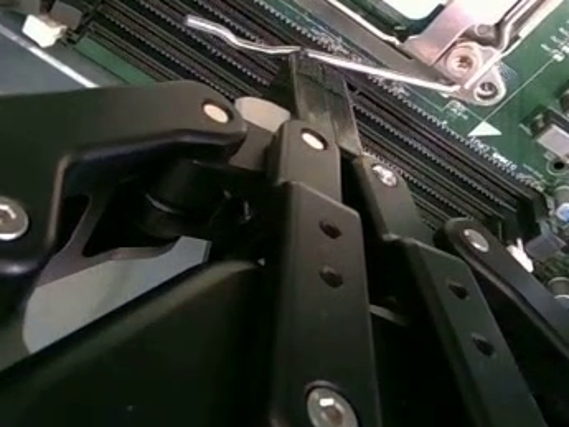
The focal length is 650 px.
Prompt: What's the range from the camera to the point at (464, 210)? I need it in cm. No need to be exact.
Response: 20 cm.

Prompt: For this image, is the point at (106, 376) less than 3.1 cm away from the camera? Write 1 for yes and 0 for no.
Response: 0

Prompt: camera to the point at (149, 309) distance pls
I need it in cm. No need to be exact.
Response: 8 cm.

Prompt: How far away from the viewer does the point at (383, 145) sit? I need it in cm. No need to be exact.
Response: 19 cm.

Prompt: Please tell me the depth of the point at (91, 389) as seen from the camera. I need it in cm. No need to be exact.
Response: 6 cm.

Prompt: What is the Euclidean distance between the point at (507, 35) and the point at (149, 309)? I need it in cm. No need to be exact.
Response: 12 cm.

